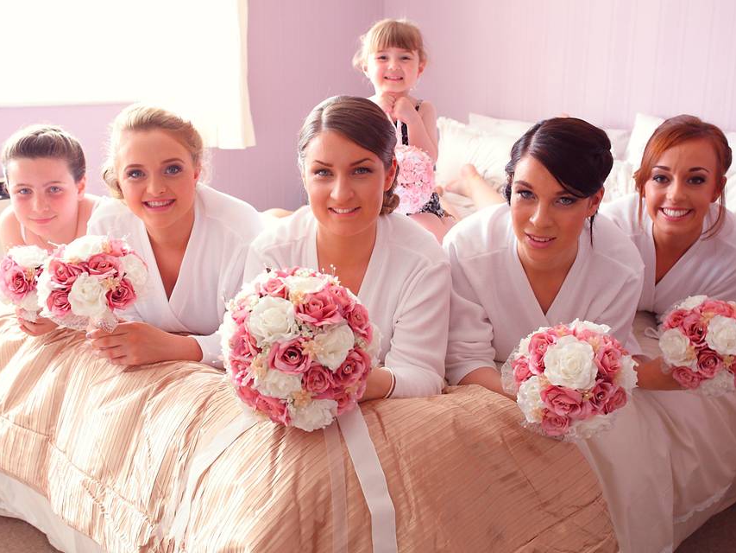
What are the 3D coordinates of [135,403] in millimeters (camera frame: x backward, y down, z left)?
(-1760, 282, 516)

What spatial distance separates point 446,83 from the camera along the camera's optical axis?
15.1 feet

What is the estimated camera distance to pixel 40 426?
1.95 metres

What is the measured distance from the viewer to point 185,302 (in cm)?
218

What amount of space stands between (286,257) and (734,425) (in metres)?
1.35

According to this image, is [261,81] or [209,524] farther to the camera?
[261,81]

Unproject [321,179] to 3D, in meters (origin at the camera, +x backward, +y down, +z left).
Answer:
(-1.86, -0.23, 0.11)

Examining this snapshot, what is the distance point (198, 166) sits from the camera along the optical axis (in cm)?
221

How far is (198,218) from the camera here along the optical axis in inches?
86.6

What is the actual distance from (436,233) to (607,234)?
0.97 metres

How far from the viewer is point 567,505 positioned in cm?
162

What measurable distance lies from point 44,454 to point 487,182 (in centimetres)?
235

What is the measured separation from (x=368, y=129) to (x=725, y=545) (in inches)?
62.6

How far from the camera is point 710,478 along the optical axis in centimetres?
210

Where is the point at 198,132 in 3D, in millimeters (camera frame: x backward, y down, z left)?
(-2192, -397, 470)

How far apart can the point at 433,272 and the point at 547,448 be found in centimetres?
49

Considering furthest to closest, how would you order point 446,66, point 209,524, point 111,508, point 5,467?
point 446,66, point 5,467, point 111,508, point 209,524

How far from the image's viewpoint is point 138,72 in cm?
401

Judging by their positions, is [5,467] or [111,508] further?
[5,467]

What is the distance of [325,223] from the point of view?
190cm

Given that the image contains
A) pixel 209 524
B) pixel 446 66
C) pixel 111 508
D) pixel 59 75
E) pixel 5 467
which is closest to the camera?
pixel 209 524

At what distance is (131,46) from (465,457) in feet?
10.4

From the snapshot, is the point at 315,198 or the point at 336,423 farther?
the point at 315,198
